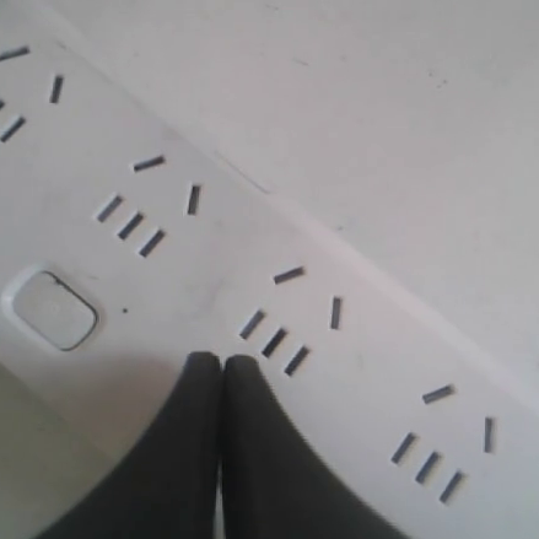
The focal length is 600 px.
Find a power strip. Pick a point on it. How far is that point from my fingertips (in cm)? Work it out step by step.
Where the fingertips would meet: at (225, 431), depth ≈ 12.0 cm
Power strip: at (97, 252), depth ≈ 12.7 cm
Ahead = object depth - fingertip depth = 12.7 - 12.0 = 0.7 cm
Right of the fingertips ≈ -2.7 cm
Down from the fingertips ≈ -3.6 cm
Straight-line distance = sqrt(ahead^2 + right^2 + down^2) = sqrt(0.7^2 + (-2.7)^2 + (-3.6)^2) = 4.6 cm
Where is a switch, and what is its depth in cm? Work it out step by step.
Position in the image: (48, 306)
Edge pixels: (25, 285), (85, 338)
Apparent size = sqrt((85 - 25)^2 + (338 - 285)^2) = 80 px
True size ≈ 1.7 cm
Distance from the camera = focal length * true size / apparent size = 600 * 1.7 / 80 = 12.8 cm
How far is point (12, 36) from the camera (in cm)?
13.7
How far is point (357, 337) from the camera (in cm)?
12.9
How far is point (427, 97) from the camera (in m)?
0.173
